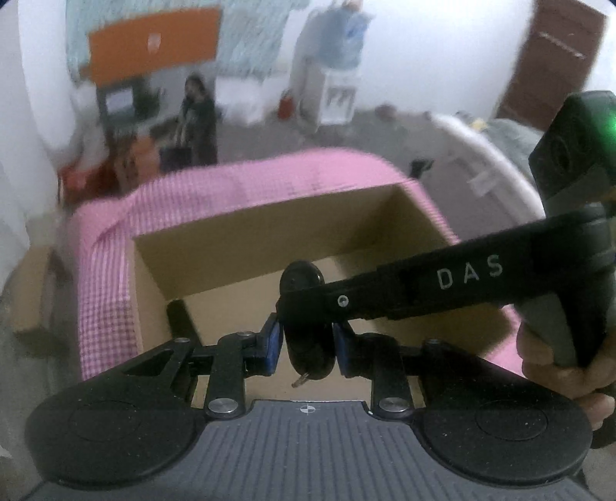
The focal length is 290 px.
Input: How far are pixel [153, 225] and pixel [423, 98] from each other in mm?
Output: 2247 mm
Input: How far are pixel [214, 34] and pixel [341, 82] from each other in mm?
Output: 919 mm
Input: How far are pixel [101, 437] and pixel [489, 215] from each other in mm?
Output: 764 mm
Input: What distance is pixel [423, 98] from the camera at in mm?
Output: 1924 mm
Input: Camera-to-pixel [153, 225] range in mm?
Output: 356 mm
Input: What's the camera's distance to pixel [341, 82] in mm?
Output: 1429 mm
